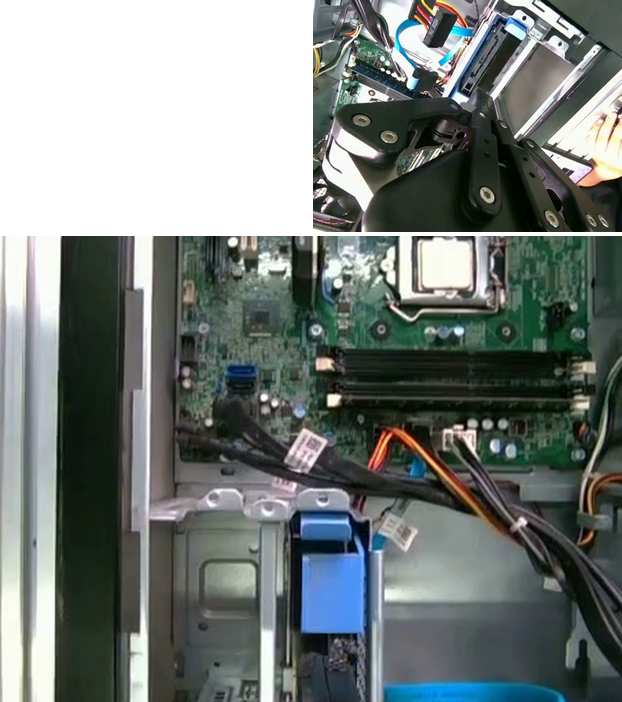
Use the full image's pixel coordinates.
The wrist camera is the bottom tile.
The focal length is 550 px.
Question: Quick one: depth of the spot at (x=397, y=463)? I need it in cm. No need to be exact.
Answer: 30 centimetres

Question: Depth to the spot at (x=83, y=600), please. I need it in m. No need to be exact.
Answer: 0.16 metres

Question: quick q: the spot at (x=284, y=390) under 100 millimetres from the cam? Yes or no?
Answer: no

